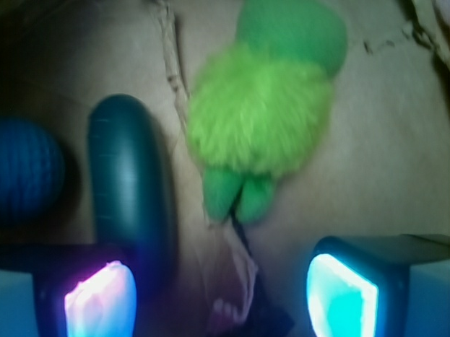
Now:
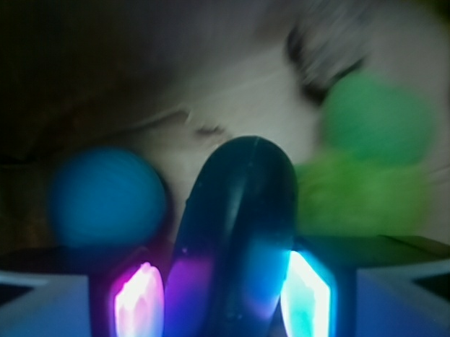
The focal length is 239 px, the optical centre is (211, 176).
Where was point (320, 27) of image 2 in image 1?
out of view
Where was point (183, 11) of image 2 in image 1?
out of view
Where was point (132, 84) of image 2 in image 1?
out of view
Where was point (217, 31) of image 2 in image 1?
out of view
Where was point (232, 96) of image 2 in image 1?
out of view
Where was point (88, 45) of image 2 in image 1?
out of view
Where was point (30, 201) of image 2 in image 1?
out of view
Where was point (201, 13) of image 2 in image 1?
out of view
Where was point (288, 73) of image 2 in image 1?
out of view
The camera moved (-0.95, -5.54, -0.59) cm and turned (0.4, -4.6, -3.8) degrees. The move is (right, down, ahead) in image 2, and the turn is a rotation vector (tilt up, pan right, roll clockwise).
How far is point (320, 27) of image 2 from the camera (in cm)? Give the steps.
Same point in image 1: out of view, so can't triangulate
Estimated depth ≈ 10.0 cm
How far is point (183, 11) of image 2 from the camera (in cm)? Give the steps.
Same point in image 1: out of view, so can't triangulate
Estimated depth ≈ 8.9 cm
